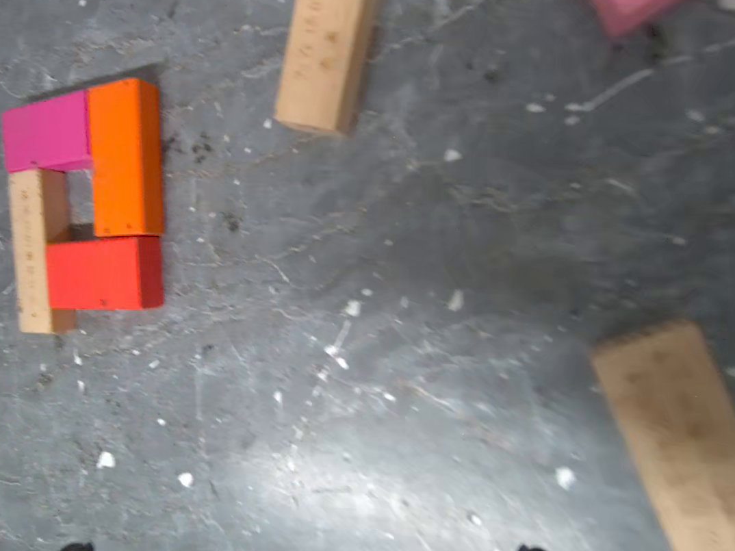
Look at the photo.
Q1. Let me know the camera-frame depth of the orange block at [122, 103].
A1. 19.4 cm

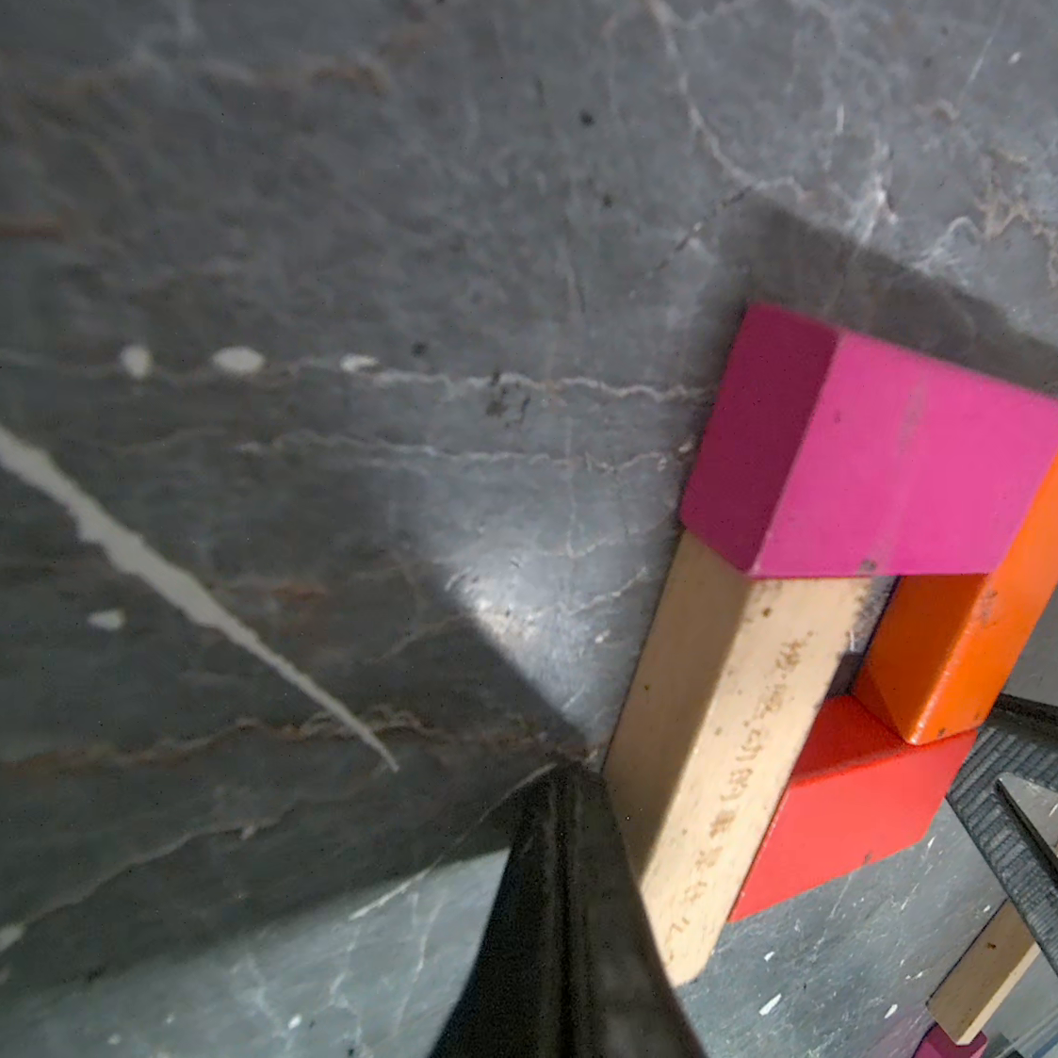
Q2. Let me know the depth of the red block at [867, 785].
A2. 11.2 cm

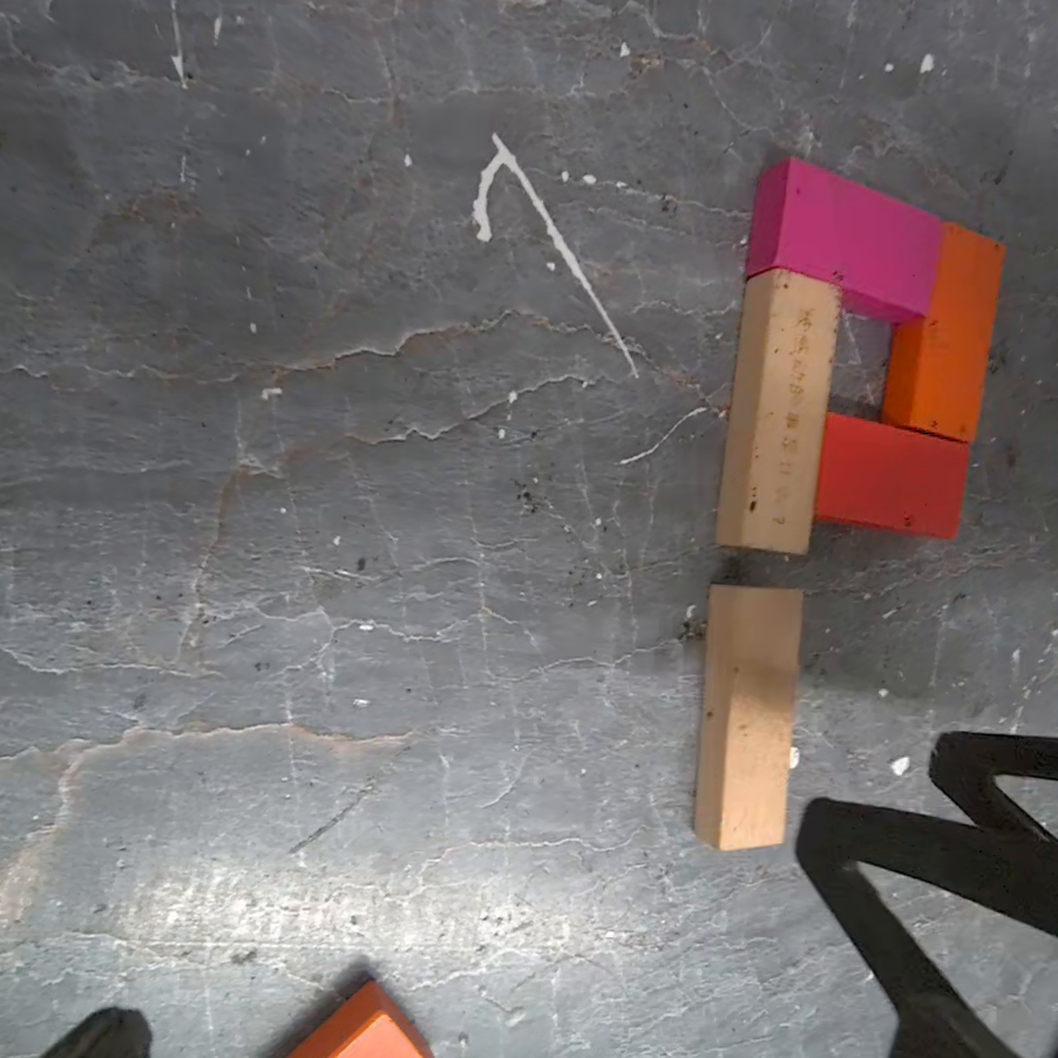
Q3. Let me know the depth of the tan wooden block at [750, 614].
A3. 23.4 cm

